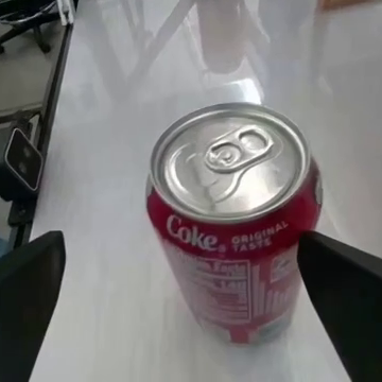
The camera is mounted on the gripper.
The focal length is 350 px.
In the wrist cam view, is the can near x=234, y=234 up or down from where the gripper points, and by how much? up by 0.6 cm
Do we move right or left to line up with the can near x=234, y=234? right
